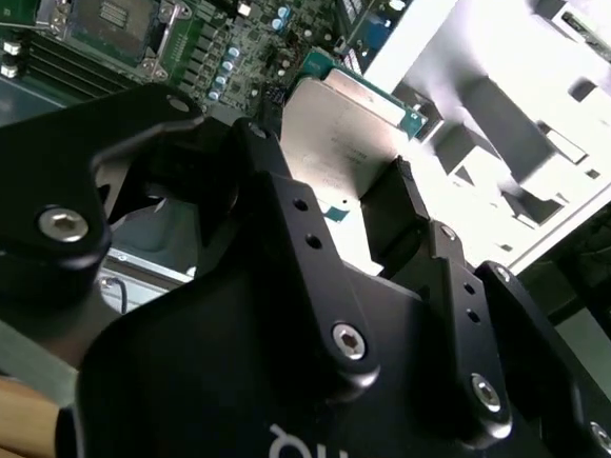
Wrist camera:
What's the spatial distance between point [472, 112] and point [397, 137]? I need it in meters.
approx 0.259 m

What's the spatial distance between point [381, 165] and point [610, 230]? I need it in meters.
approx 1.770 m

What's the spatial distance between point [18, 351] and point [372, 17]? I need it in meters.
approx 0.217 m

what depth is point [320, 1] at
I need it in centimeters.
I'd say 30.9 cm.

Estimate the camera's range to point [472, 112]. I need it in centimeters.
Its depth is about 36.7 cm.

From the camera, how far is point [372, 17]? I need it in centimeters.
About 21.7 cm.

